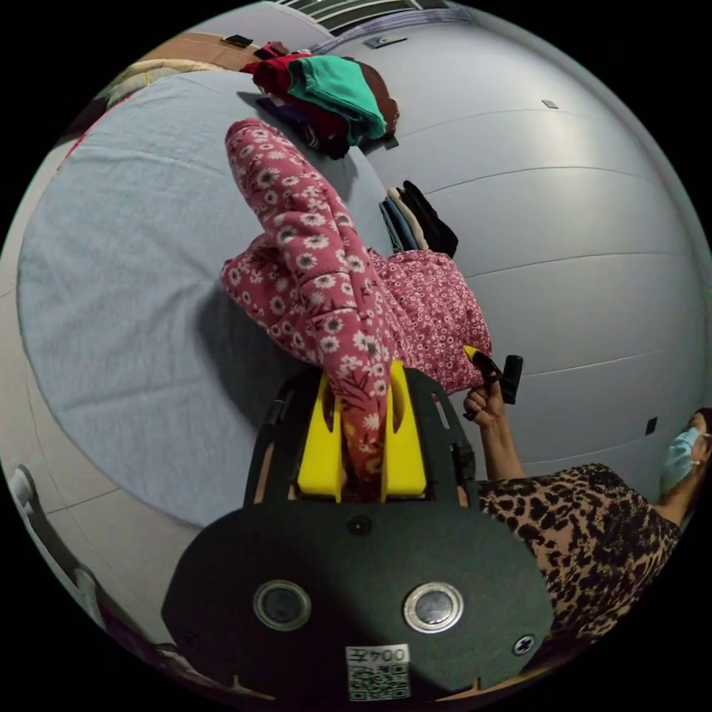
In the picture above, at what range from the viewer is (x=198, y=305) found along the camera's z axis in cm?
12.5
